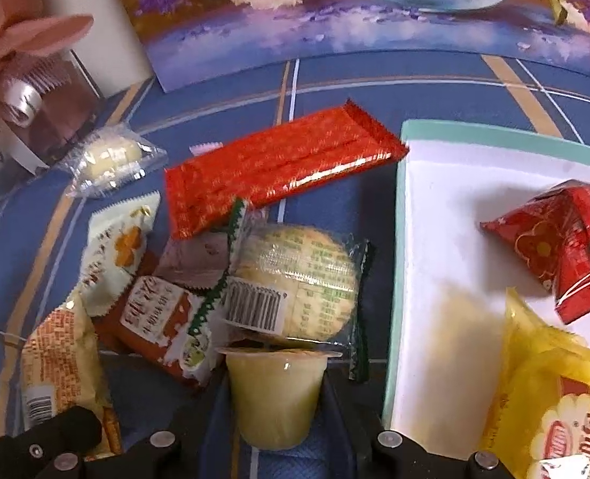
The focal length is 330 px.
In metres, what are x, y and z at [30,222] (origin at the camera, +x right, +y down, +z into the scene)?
(-0.296, -0.033, 0.283)

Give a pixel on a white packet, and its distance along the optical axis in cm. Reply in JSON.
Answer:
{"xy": [121, 246], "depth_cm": 18.7}

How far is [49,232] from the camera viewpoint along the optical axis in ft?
0.842

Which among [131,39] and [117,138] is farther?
[131,39]

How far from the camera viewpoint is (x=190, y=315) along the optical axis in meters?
0.141

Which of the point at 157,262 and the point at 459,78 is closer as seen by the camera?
the point at 157,262

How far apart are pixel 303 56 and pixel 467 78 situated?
160mm

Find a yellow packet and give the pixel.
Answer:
(554, 421)

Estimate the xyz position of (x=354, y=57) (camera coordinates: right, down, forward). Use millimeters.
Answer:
(60, -182, 286)

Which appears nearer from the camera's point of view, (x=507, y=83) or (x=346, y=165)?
(x=346, y=165)

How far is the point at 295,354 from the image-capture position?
0.105 metres

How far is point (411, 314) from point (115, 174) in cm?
23.7

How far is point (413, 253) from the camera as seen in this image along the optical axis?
0.156 m

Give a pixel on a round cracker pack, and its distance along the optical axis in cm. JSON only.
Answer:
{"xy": [298, 279], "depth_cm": 12.7}

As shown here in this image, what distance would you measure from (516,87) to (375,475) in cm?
31.2

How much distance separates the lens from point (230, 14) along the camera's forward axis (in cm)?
27.0

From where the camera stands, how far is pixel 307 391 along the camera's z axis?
0.102 m

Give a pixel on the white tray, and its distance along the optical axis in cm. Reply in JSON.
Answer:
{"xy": [438, 234], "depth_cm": 15.9}

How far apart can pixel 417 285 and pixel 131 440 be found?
6.61 inches

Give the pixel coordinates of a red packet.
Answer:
(575,246)

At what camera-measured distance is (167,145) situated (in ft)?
0.882

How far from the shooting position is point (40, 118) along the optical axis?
28.2 centimetres

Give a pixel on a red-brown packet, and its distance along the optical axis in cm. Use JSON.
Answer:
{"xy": [165, 325], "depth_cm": 14.2}
